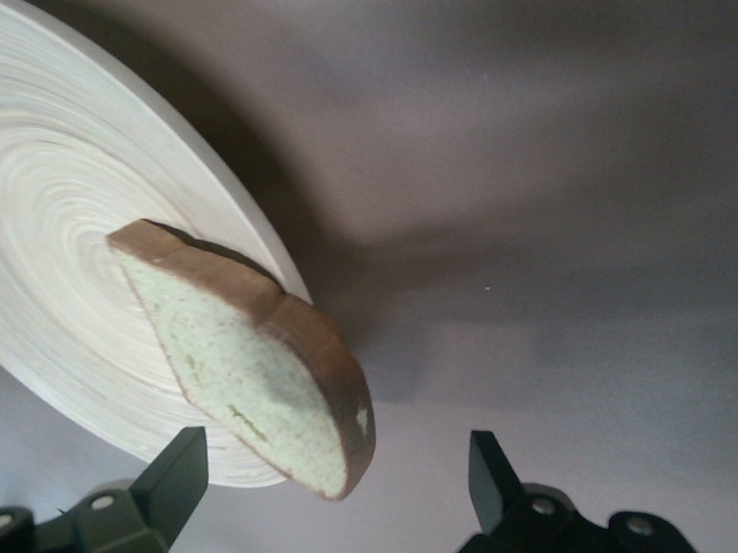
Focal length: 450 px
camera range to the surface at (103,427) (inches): 13.1
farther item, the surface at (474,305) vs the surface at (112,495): surface at (474,305)
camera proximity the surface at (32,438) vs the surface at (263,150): surface at (263,150)
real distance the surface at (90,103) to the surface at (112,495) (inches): 5.7
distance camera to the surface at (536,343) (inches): 7.4
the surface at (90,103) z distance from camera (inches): 6.7
